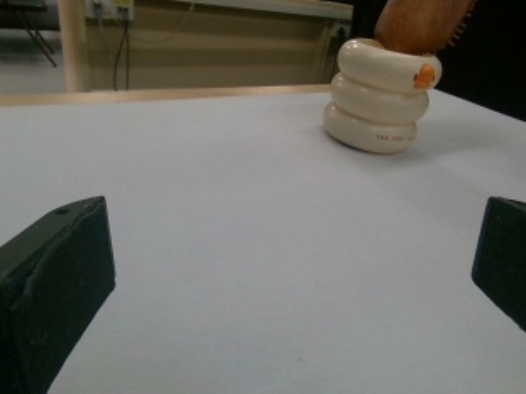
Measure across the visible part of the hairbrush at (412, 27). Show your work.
True span ≈ 8.1 cm
Opposite edges: (376, 27), (460, 27)
Span in the image = 460 - 376 = 84 px
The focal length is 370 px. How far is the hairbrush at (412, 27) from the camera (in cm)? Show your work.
Depth = focal length × true span / span in the image = 370 × 8.1 / 84 = 35.7 cm
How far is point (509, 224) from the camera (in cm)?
8.3
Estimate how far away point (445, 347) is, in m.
0.185
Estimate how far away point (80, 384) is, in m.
0.143
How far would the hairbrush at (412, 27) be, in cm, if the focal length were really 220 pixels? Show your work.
Depth = focal length × true span / span in the image = 220 × 8.1 / 84 = 21.2 cm
